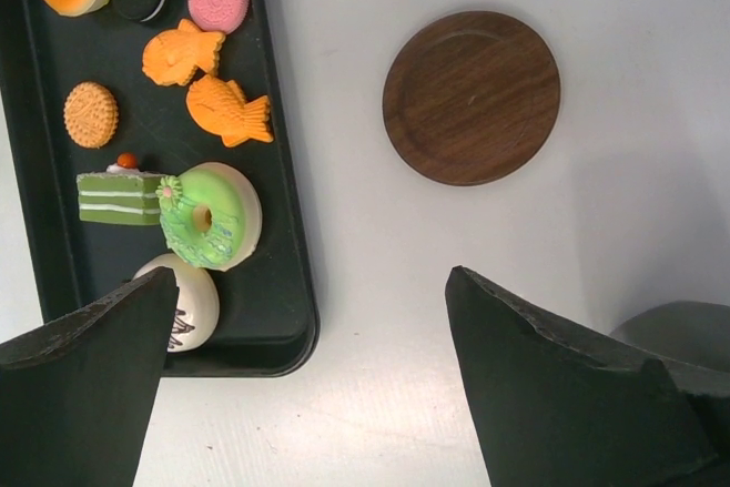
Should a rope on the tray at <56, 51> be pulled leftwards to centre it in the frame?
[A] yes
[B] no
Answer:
B
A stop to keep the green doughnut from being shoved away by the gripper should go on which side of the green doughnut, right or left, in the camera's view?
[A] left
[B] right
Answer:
A
